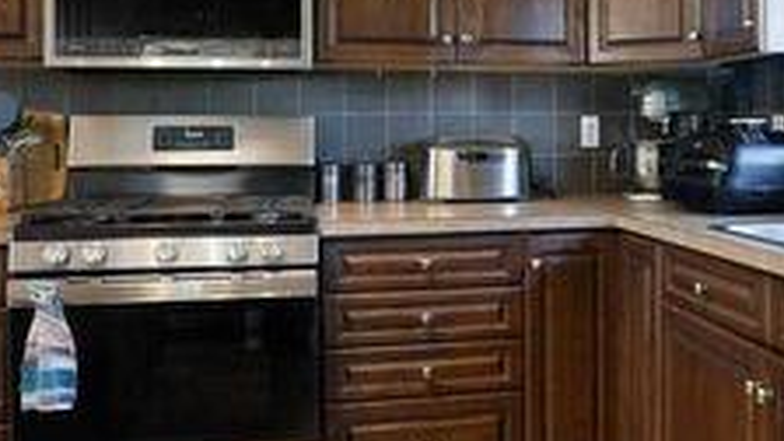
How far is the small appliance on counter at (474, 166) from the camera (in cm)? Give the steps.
Opposite edges: (419, 170), (530, 169)
Actual span ≈ 37.4 cm
Span in the image = √((530 − 419)² + (170 − 169)²) = 111 px
Focal length ≈ 830 px
Distance from the camera = focal length × actual span / span in the image = 830 × 37.4 / 111 = 279.7 cm
